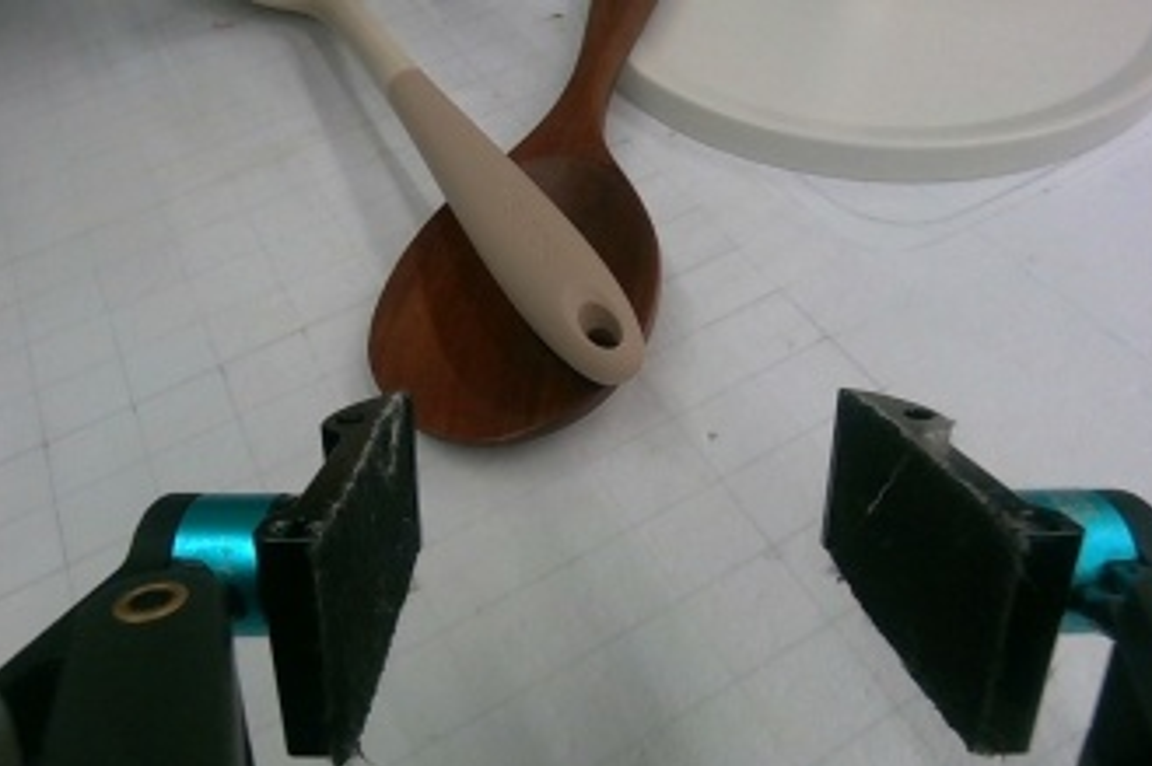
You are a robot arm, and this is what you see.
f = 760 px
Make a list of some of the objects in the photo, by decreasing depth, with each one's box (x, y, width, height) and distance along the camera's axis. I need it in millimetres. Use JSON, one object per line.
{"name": "brown wooden spoon", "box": [368, 0, 294, 444], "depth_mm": 192}
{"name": "beige handled utensil", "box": [256, 0, 388, 385], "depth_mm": 171}

